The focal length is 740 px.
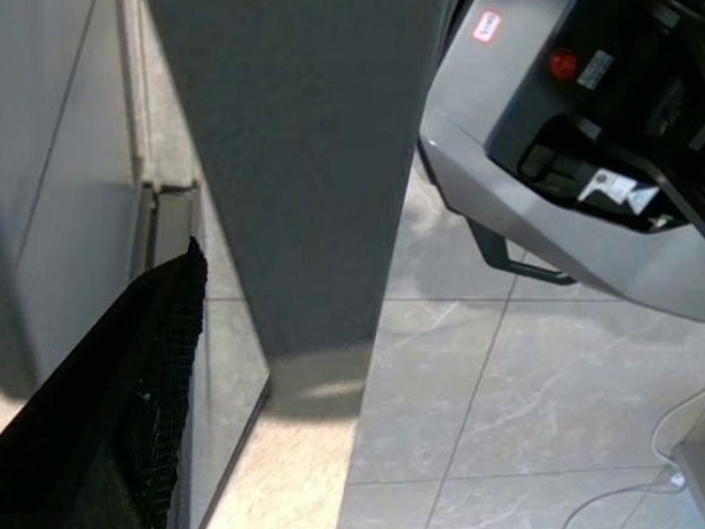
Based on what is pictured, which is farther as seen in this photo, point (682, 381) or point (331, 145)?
point (682, 381)

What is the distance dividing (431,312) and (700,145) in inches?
25.40

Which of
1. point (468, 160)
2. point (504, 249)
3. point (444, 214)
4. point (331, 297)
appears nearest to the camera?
point (331, 297)

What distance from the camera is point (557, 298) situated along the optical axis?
138.2 cm

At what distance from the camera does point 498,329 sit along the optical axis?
4.669 ft

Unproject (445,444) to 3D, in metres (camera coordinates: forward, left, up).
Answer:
(1.674, -0.215, -0.414)

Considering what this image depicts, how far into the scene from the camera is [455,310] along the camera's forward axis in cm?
137.5

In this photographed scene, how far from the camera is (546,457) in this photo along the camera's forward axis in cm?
176.4

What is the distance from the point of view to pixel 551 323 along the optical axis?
142.9cm

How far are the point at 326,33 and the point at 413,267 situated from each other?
3.973ft

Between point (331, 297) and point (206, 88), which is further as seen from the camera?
point (331, 297)

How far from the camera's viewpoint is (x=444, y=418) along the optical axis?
160.3 cm

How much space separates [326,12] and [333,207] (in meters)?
0.024

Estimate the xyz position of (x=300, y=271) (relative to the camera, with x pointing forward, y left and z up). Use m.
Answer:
(0.099, 0.007, -0.001)

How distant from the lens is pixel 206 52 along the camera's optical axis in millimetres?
78

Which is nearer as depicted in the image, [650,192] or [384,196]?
[384,196]

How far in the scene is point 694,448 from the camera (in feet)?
5.941

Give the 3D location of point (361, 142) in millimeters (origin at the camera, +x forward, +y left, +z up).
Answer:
(86, -1, 14)

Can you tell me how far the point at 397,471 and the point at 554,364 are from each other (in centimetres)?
47.4

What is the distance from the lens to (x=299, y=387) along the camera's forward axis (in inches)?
4.52

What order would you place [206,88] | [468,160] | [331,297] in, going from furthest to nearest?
[468,160], [331,297], [206,88]

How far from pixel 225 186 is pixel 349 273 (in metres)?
0.020

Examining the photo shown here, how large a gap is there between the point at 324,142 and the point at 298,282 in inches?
0.88
